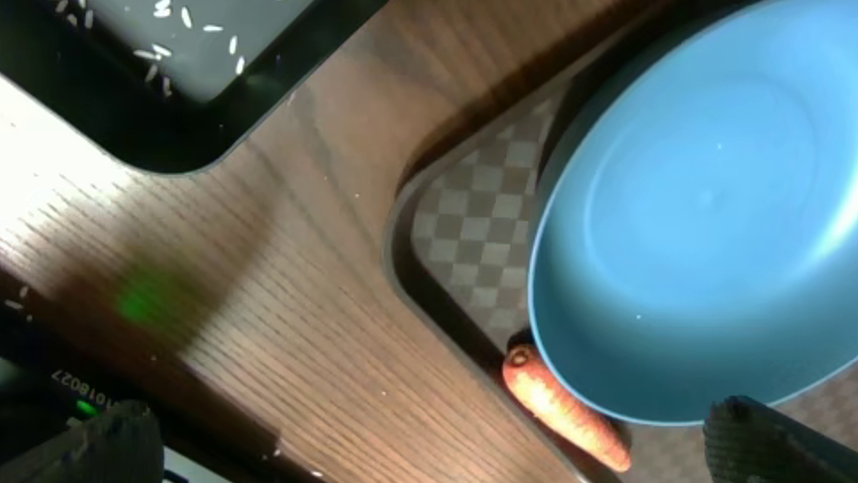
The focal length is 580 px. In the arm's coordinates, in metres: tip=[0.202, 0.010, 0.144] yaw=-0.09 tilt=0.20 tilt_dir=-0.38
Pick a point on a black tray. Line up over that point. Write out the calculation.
Black tray: at (168, 136)
Where the gripper would land: (352, 123)
Offset right in the image ≈ -0.064 m
Offset up in the image ≈ 0.005 m (as if seen from straight overhead; perspective puts the point's pixel below the landing spot)
Image right, in the arm's axes = (cos(yaw), sin(yaw)) = (cos(-0.09), sin(-0.09)) = (0.996, -0.090)
Image up, in the arm's axes = (-sin(yaw), cos(yaw)) = (0.090, 0.996)
Move = offset right * image right + offset up * image up = -0.064 * (0.996, -0.090) + 0.005 * (0.090, 0.996) = (-0.063, 0.011) m
New position = tip + move = (0.202, 0.010) + (-0.063, 0.011) = (0.139, 0.021) m
Distance to move = sqrt((-0.063)^2 + 0.011^2) = 0.064 m
Already lined up (within 0.02 m)? 0.064 >= 0.02, so no
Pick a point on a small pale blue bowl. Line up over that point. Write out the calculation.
Small pale blue bowl: at (767, 200)
Where the gripper would land: (352, 123)
Offset right in the image ≈ 0.193 m
Offset up in the image ≈ -0.046 m
Image right, in the arm's axes = (cos(yaw), sin(yaw)) = (cos(-0.09), sin(-0.09)) = (0.996, -0.090)
Image up, in the arm's axes = (-sin(yaw), cos(yaw)) = (0.090, 0.996)
Move = offset right * image right + offset up * image up = 0.193 * (0.996, -0.090) + (-0.046) * (0.090, 0.996) = (0.188, -0.063) m
New position = tip + move = (0.202, 0.010) + (0.188, -0.063) = (0.390, -0.053) m
Distance to move = sqrt(0.188^2 + (-0.063)^2) = 0.198 m
Already lined up (within 0.02 m)? 0.198 >= 0.02, so no
